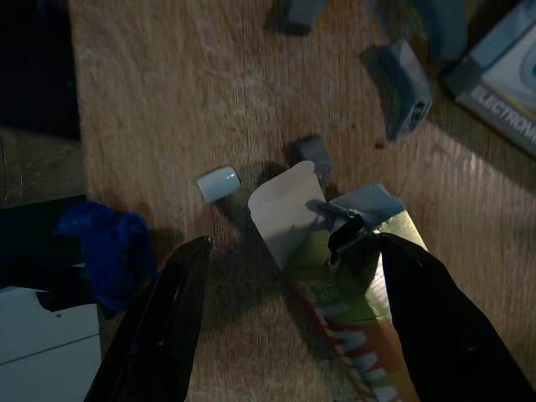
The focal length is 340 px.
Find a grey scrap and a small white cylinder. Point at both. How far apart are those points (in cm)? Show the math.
Grey scrap: pixel (312, 152), depth ~ 12.6 cm
Small white cylinder: pixel (219, 182), depth ~ 13.0 cm
Gap in the image plane ~ 3.7 cm
Depth gap = 13.0 - 12.6 = 0.4 cm
Distance = sqrt(gap in the image plane**2 + depth gap**2) = sqrt(3.7**2 + 0.4**2) = 3.7 cm
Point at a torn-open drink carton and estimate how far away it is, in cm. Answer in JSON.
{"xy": [344, 276], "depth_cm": 11.1}
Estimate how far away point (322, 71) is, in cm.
13.1
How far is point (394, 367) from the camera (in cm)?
11.5
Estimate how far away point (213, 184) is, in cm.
13.0
